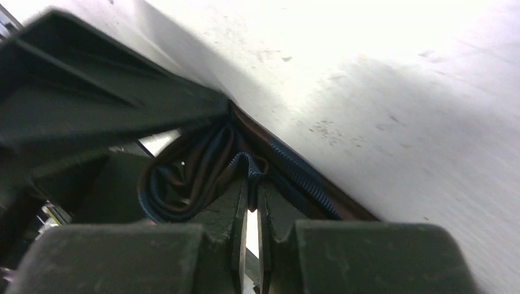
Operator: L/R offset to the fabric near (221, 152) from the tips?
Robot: Left 16 millimeters.
